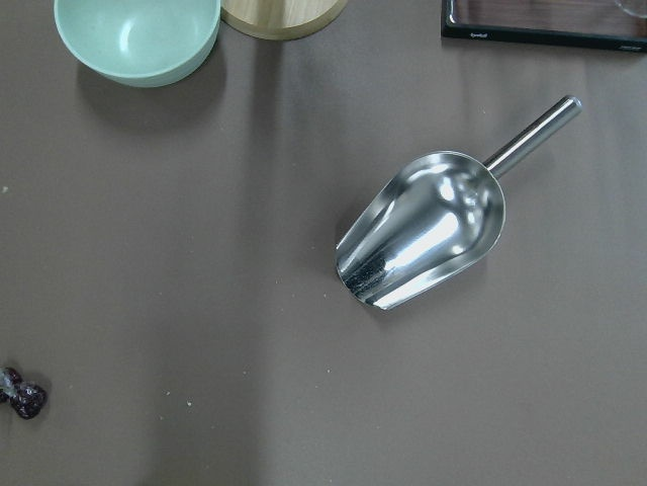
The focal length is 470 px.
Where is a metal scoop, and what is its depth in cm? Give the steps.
Pixel: (432, 223)
Edge pixels: (439, 152), (491, 247)
Size in the image = √((491 − 439)² + (247 − 152)²) = 108 px
Actual size ≈ 8.9 cm
Depth = focal length × actual size / size in the image = 470 × 8.9 / 108 = 38.7 cm
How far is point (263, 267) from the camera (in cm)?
40.6
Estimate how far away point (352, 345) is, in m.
0.40
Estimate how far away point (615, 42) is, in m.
0.44
